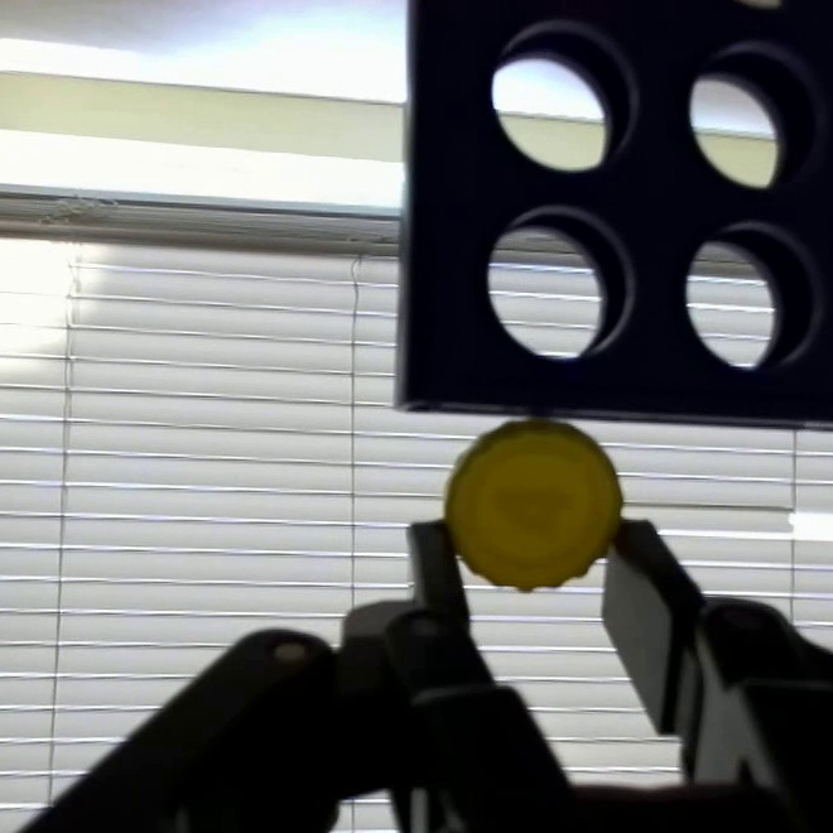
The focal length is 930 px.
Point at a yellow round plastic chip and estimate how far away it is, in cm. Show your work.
Pixel: (535, 494)
Opposite edges: (499, 428), (566, 581)
Apparent size = √((566 - 499)² + (581 - 428)²) = 167 px
Real size ≈ 2.9 cm
Distance = focal length · real size / apparent size = 930 · 2.9 / 167 = 16.1 cm
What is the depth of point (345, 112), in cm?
67.2
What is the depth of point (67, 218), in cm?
61.0
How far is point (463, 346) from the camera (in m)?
0.152
